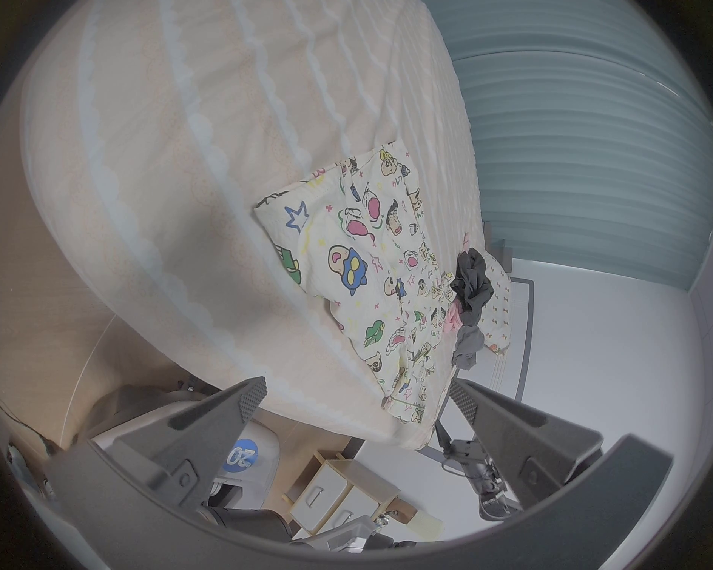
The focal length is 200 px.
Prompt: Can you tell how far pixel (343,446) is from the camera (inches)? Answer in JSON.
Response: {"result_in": 40.9}

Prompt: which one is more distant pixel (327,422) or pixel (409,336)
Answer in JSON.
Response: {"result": "pixel (409,336)"}

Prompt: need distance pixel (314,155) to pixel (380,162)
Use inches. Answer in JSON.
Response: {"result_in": 4.7}

